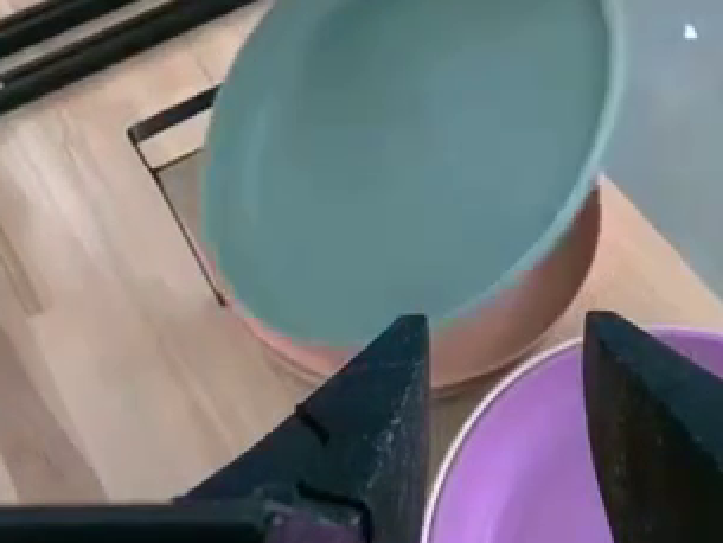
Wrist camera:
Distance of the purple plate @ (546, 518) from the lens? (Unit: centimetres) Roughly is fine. 30 cm
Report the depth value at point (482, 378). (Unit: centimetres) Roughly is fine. 33 cm
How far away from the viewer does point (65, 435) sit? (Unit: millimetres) 505 mm
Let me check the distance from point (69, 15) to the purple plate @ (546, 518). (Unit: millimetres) 555 mm
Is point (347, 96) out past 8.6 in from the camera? Yes
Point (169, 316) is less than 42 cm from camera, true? No
